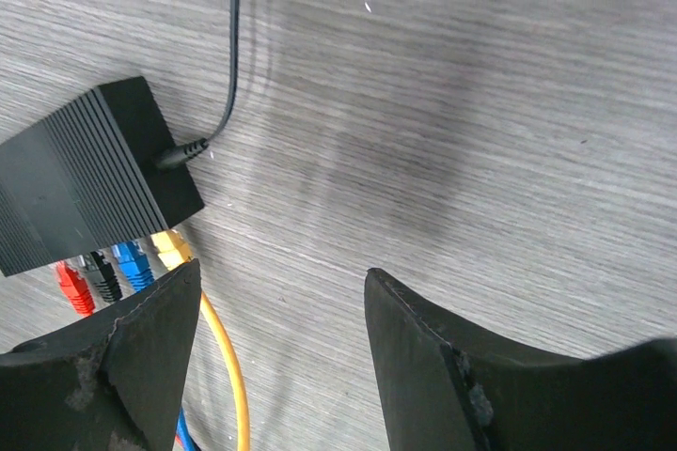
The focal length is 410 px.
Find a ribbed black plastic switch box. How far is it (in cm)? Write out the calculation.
Location: (66, 193)
Edges: (40, 121), (100, 248)
Span in the image = sqrt((100 - 40)**2 + (248 - 121)**2) = 140 px
Actual span ~ 6.4 cm
Depth = focal length * actual span / span in the image = 410 * 6.4 / 140 = 18.7 cm
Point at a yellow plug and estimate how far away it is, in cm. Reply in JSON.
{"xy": [174, 251], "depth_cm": 19.6}
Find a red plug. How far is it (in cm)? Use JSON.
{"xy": [74, 288], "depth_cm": 24.1}
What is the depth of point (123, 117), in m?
0.17
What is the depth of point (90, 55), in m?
0.19
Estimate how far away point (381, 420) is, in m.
0.22
